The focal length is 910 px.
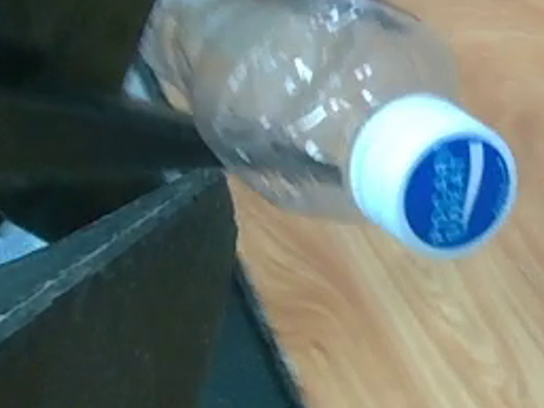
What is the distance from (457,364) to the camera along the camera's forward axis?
40.8 cm

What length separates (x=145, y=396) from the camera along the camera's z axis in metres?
0.13

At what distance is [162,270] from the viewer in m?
0.13

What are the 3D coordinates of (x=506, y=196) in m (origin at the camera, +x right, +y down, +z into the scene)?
(0.048, -0.001, 0.186)

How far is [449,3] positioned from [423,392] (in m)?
0.23

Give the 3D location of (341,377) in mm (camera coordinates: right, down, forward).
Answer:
(34, 80, 443)

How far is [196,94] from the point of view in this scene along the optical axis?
0.25 meters

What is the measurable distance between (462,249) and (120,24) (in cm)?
12.8

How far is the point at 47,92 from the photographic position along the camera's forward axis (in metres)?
0.25

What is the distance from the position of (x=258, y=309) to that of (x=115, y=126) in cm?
26.6

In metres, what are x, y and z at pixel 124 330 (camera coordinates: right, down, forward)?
(-0.016, 0.015, 0.119)

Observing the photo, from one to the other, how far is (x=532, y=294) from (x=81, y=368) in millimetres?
321

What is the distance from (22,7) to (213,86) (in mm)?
47

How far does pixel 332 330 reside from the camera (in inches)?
18.03

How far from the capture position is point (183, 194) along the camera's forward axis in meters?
0.14

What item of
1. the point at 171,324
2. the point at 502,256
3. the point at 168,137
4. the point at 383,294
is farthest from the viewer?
the point at 383,294

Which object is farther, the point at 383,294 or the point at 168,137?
the point at 383,294

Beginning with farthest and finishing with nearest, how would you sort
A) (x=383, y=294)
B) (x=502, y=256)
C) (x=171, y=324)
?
(x=383, y=294), (x=502, y=256), (x=171, y=324)

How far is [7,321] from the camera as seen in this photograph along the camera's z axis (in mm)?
97

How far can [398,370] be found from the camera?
426 millimetres

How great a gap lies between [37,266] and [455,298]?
0.33 m

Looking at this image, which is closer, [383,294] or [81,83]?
[81,83]

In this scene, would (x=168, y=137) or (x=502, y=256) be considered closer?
(x=168, y=137)
